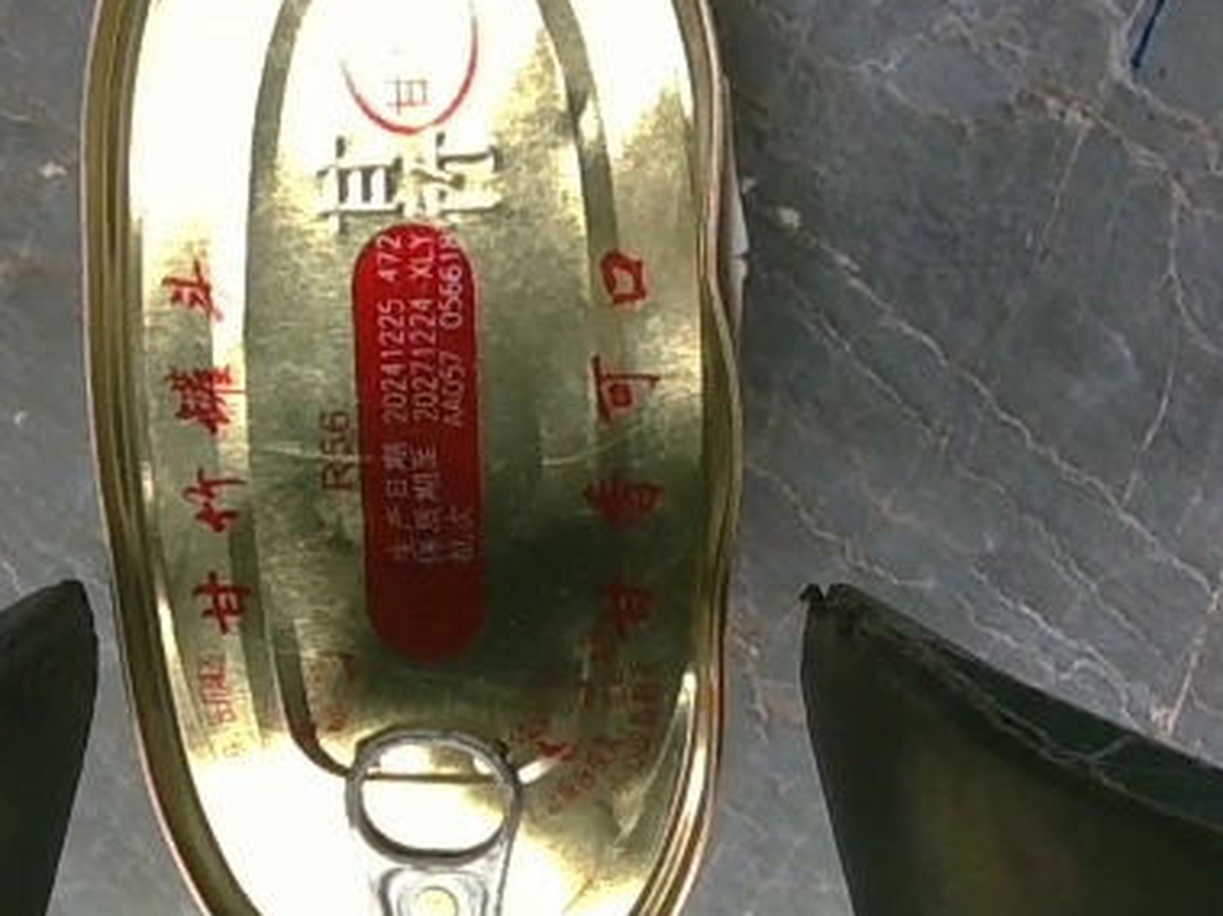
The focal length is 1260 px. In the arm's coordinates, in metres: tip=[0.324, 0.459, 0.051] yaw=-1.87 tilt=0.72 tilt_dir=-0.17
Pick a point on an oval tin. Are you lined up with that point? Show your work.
Oval tin: pixel (411, 156)
Spot straight below the gripper: (442, 626)
Error right in the picture ≈ -0.003 m
Error up in the picture ≈ 0.054 m
Picture right, in the arm's axes = (cos(yaw), sin(yaw)) = (cos(-1.87), sin(-1.87)) = (-0.295, -0.956)
Picture up, in the arm's axes = (-sin(yaw), cos(yaw)) = (0.956, -0.295)
Move = error right × picture right + error up × picture up = -0.003 × (-0.295, -0.956) + 0.054 × (0.956, -0.295) = (0.053, -0.013) m
New position = tip + move = (0.324, 0.459) + (0.053, -0.013) = (0.377, 0.446) m
Length of the move = √(0.053² + (-0.013)²) = 0.055 m
Lined up (within 0.02 m)? 0.055 ≥ 0.02, so no
